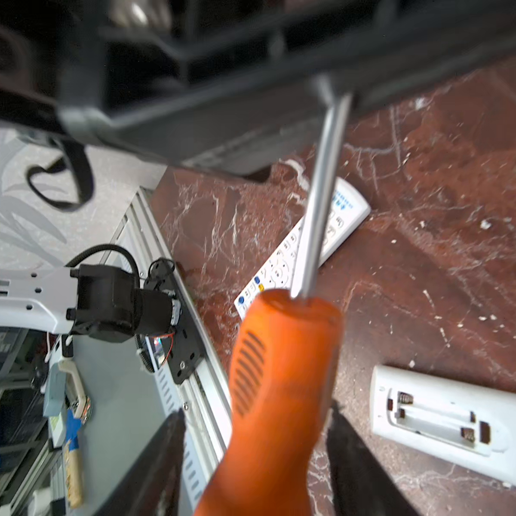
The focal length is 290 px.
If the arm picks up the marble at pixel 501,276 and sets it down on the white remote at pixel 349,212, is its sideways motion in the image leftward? yes
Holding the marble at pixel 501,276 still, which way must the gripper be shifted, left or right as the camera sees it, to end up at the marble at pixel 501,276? right
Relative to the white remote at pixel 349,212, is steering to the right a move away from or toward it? toward
